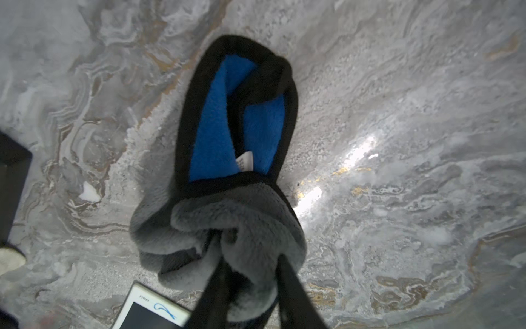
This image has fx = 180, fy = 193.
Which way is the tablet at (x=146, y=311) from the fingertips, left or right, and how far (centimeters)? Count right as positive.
-13.7
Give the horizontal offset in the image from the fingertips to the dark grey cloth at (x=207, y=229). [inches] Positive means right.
-1.0
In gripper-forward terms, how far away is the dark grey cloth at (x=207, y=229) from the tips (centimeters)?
0.7
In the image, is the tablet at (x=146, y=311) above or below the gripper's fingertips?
below
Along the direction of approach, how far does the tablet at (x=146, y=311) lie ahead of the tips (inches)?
2.5
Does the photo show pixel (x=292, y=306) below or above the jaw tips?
below
